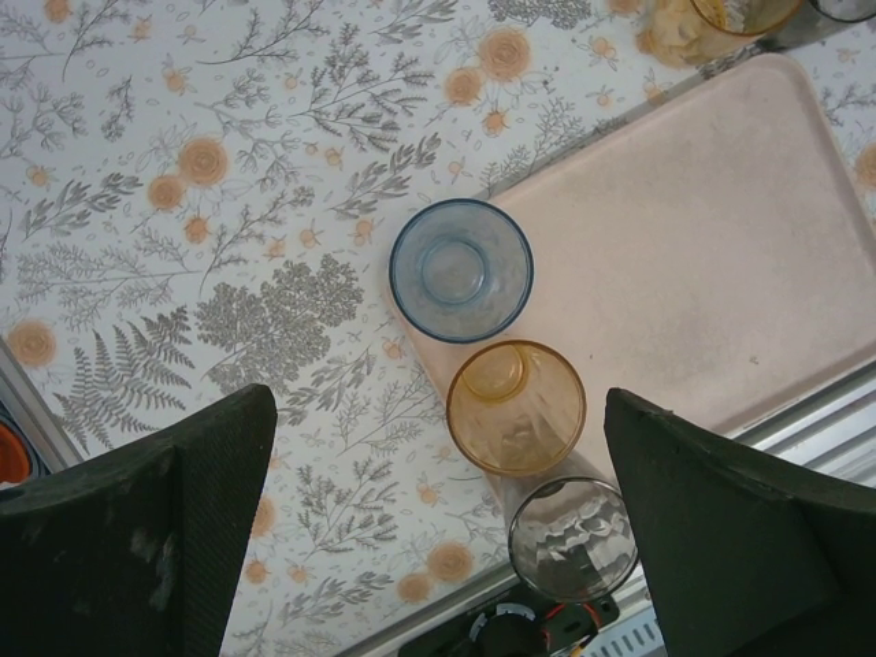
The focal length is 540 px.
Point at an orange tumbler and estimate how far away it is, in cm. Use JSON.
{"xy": [516, 407], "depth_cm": 38.4}
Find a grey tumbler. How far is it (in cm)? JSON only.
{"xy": [571, 537], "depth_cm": 33.6}
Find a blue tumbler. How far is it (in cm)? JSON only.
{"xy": [461, 270], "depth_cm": 41.1}
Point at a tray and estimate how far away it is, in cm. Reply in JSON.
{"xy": [683, 260], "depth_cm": 44.7}
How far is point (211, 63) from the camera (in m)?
0.431
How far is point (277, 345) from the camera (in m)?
0.457
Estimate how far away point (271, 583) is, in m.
0.483
